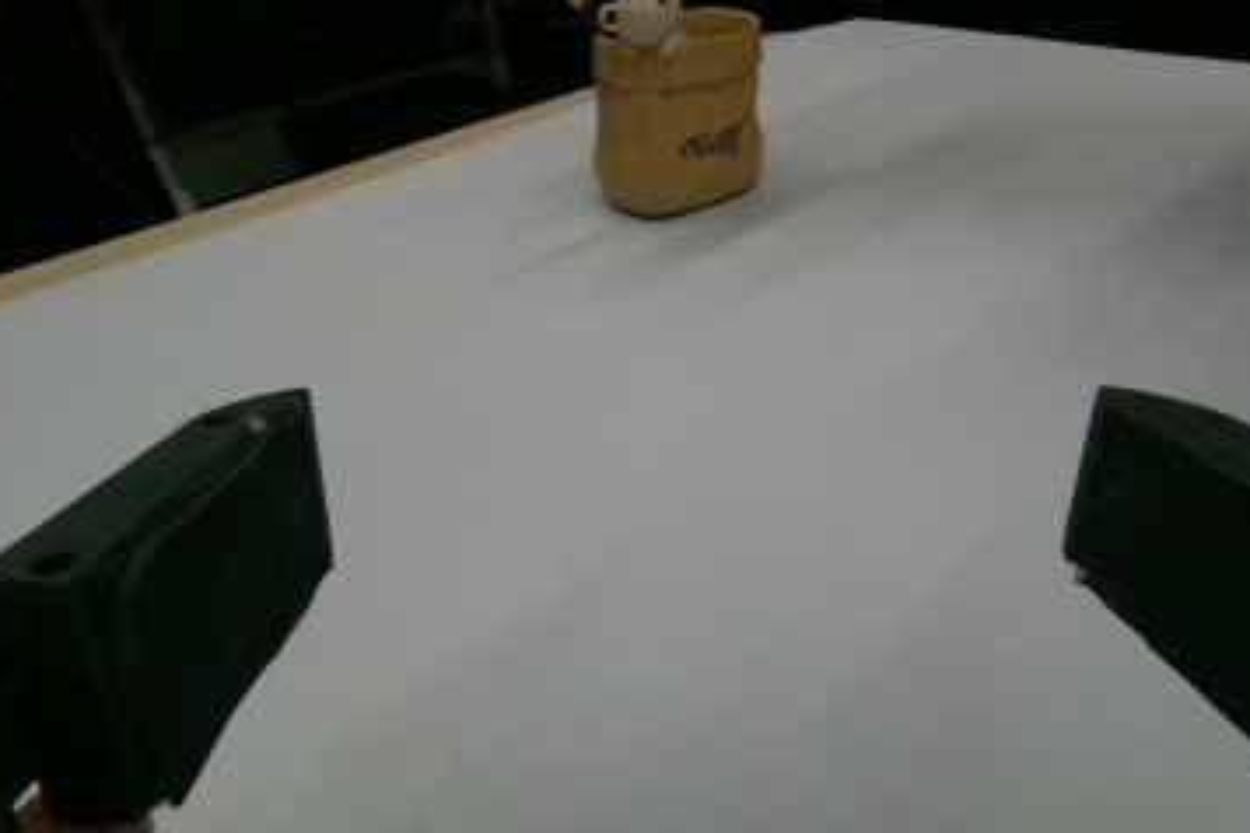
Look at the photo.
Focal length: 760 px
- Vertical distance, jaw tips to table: 7.7 cm
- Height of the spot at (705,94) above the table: 5.6 cm
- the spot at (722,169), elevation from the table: 2.0 cm
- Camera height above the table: 15.2 cm
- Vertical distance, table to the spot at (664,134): 4.1 cm
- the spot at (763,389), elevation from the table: 0.0 cm
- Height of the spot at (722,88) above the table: 5.8 cm
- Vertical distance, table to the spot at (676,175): 2.2 cm
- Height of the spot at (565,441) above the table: 0.0 cm
